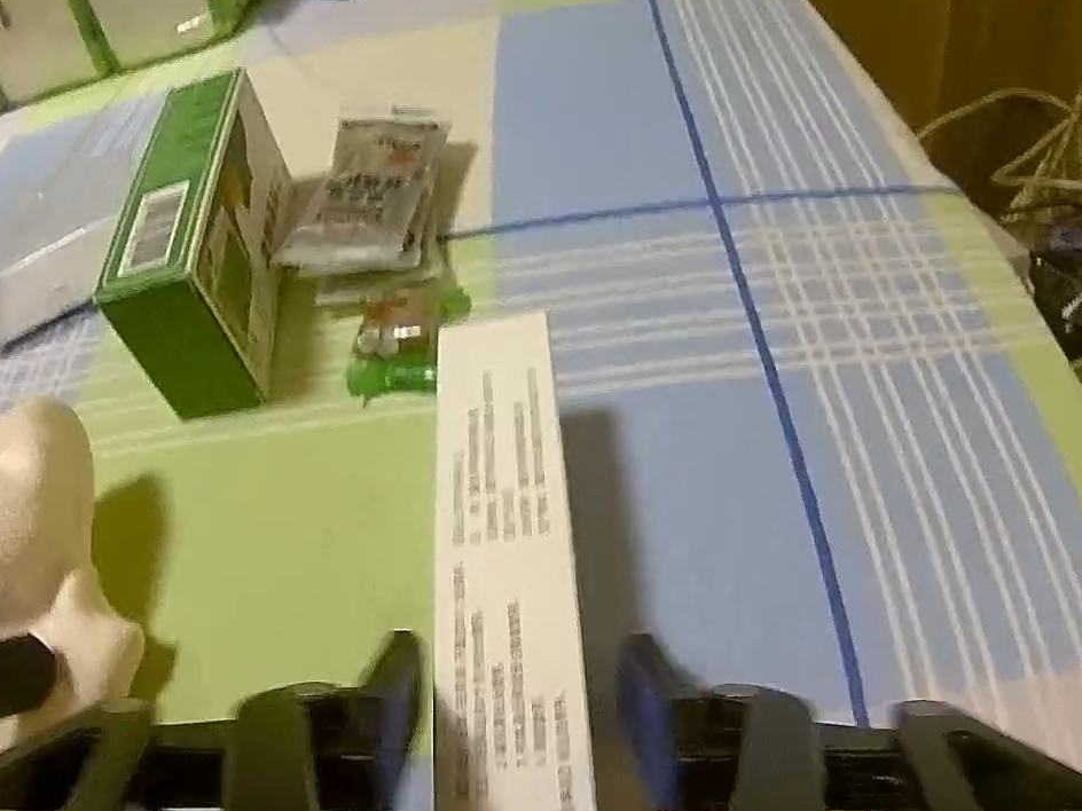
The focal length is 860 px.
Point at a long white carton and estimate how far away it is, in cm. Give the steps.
Location: (510, 573)
Endpoints: (433, 603), (577, 592)
Size in the image = √((577 - 433)² + (603 - 592)²) = 144 px
Physical size ≈ 2.3 cm
Depth = focal length · physical size / size in the image = 860 · 2.3 / 144 = 13.7 cm
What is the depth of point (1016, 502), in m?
0.193
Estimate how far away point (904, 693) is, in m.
0.169
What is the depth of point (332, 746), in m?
0.094
